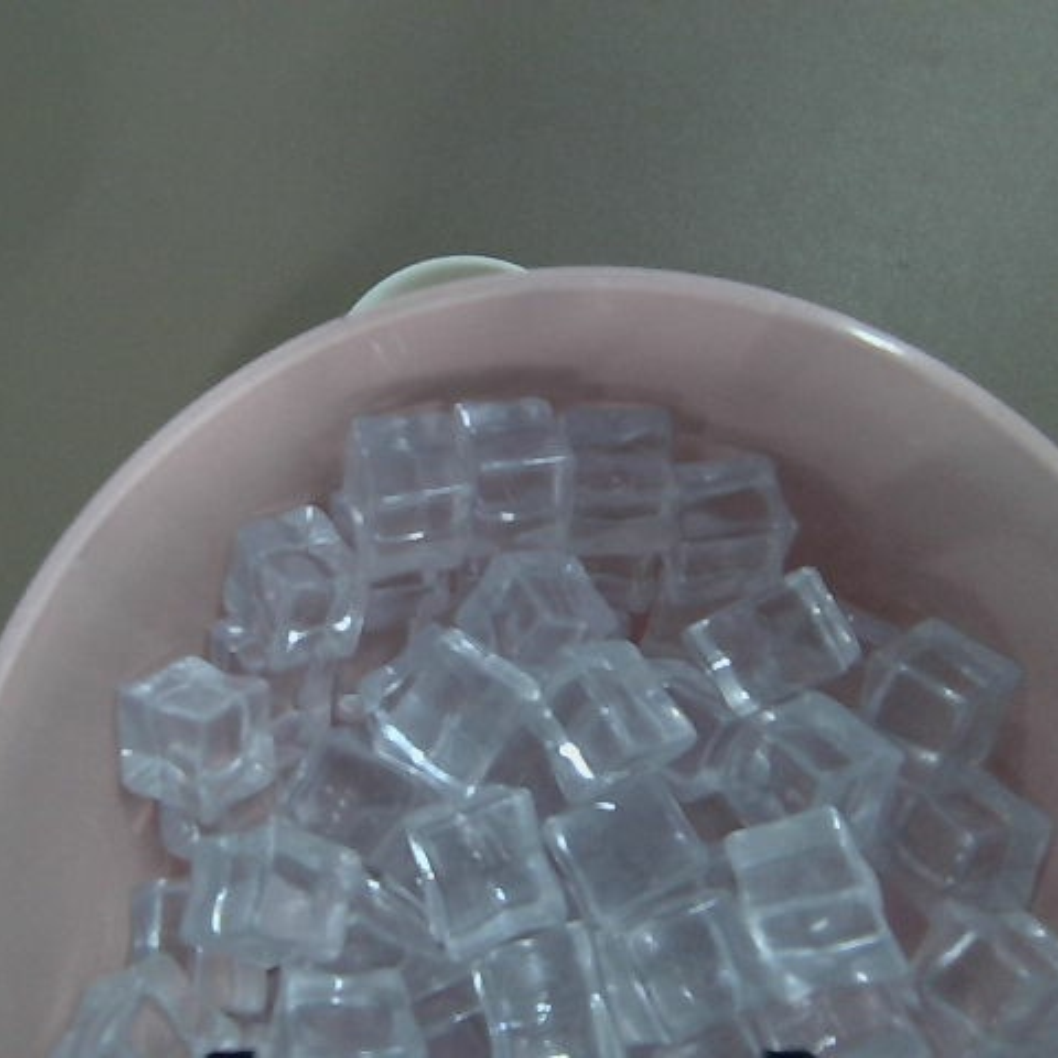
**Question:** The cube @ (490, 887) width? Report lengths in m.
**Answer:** 0.024 m

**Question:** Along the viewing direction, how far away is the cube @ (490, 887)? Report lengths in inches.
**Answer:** 7.3 in

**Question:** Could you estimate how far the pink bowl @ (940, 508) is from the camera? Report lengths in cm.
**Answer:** 17.6 cm

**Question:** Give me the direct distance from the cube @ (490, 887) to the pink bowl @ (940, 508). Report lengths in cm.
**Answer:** 10.4 cm

